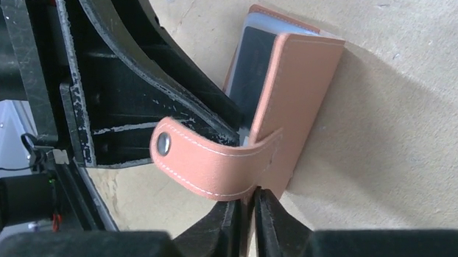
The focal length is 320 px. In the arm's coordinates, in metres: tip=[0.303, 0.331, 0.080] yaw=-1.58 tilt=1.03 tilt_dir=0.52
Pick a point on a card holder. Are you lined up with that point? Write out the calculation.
Card holder: at (276, 93)
Going straight down, the gripper lands at: (318, 187)
Offset right in the picture ≈ 0.023 m (measured in the arm's xy plane; from this camera angle, the point appears left of the landing spot)
Offset up in the picture ≈ 0.046 m
Picture right, in the arm's axes = (cos(yaw), sin(yaw)) = (cos(-1.58), sin(-1.58)) = (-0.009, -1.000)
Picture up, in the arm's axes = (-sin(yaw), cos(yaw)) = (1.000, -0.009)
Move = offset right × picture right + offset up × picture up = 0.023 × (-0.009, -1.000) + 0.046 × (1.000, -0.009) = (0.046, -0.023) m
Goal = tip + move = (0.303, 0.331) + (0.046, -0.023) = (0.349, 0.308) m
Distance to move = √(0.046² + (-0.023)²) = 0.051 m
Lined up (within 0.02 m)? 0.051 ≥ 0.02, so no
